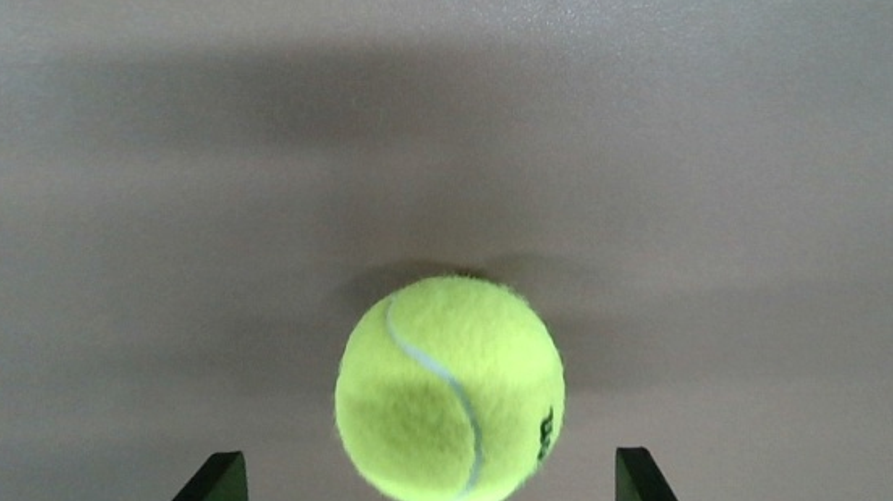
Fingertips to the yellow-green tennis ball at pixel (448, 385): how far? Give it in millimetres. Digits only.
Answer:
21
